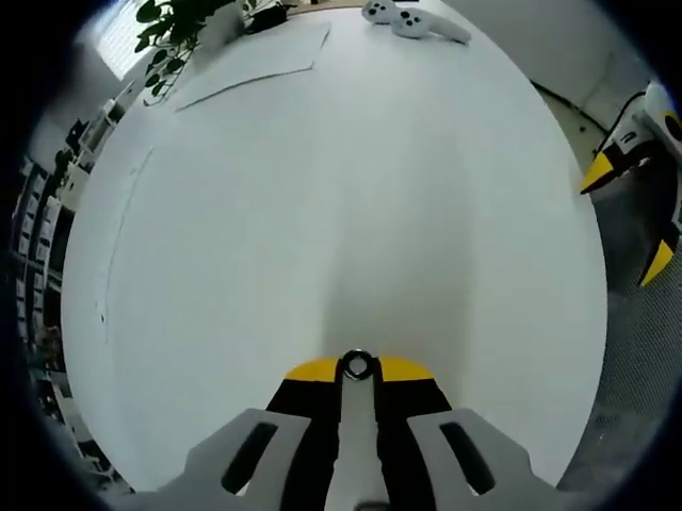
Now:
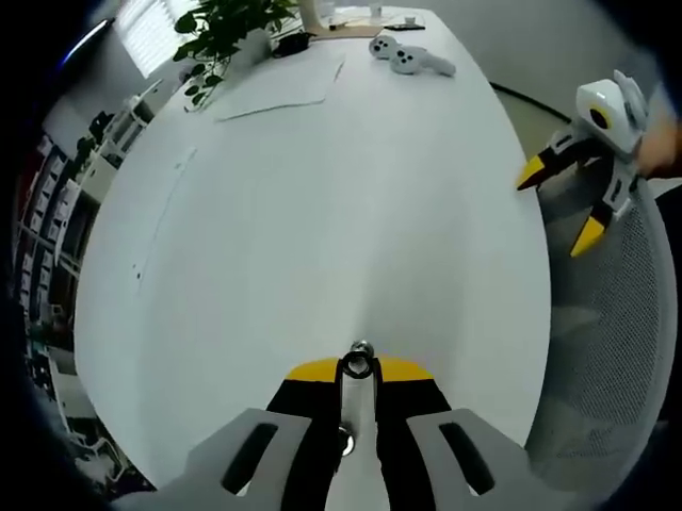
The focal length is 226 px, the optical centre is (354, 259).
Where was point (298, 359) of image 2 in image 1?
hidden
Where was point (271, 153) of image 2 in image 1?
[240, 138]
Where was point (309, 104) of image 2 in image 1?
[291, 73]
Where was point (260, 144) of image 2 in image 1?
[227, 127]
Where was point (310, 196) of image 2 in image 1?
[299, 196]
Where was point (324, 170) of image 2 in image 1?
[317, 155]
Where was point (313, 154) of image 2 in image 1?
[300, 133]
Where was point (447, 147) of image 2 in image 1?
[483, 123]
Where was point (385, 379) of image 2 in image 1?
on the gripper
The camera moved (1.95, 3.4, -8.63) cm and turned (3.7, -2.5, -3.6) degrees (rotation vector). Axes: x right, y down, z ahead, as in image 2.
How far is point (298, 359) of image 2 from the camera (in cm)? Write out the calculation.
Same point in image 1: hidden, so can't triangulate
Estimated depth ≈ 19.7 cm
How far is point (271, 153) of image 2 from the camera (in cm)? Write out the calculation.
Same point in image 1: (240, 138)
Lens distortion: too large to triangulate
Estimated depth ≈ 28.2 cm
